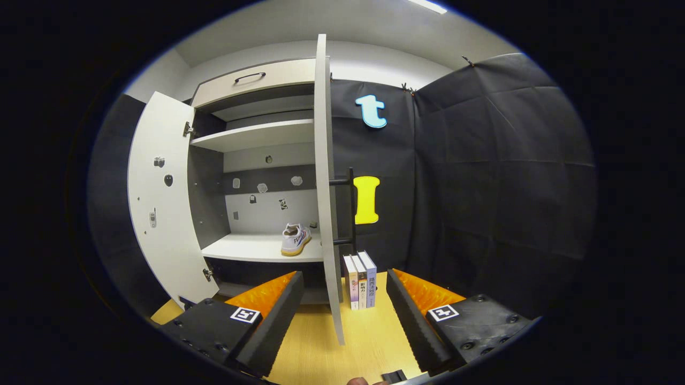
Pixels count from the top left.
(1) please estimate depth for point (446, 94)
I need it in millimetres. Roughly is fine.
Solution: 692 mm
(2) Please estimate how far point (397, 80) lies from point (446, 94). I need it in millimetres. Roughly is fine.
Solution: 519 mm
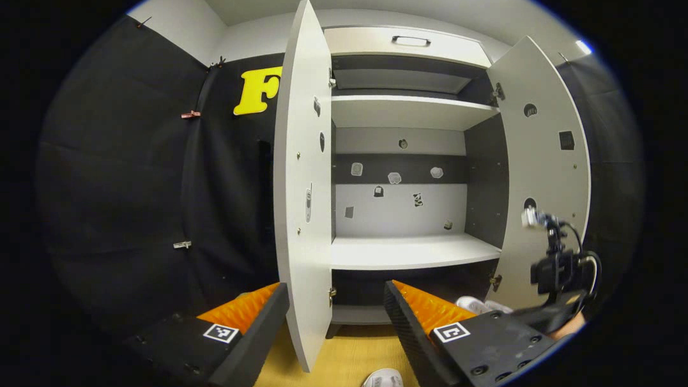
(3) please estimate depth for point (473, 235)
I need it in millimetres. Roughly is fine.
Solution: 609 mm
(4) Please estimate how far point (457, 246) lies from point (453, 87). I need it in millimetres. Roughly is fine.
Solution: 638 mm
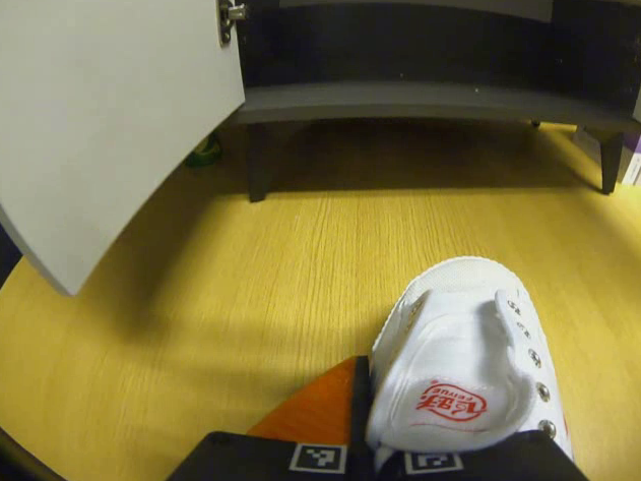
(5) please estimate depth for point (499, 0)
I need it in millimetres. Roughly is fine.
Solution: 337 mm
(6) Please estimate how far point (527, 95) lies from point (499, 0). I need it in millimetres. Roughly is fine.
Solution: 270 mm
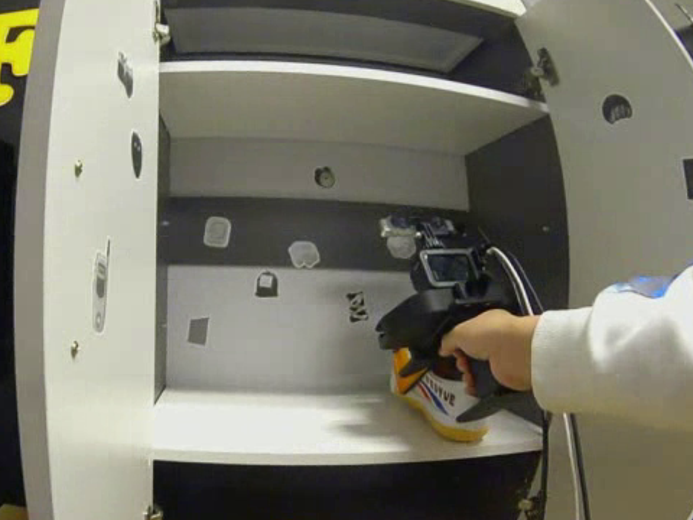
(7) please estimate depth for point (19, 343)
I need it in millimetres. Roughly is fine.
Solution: 149 mm
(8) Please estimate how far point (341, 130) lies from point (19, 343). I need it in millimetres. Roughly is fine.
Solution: 615 mm
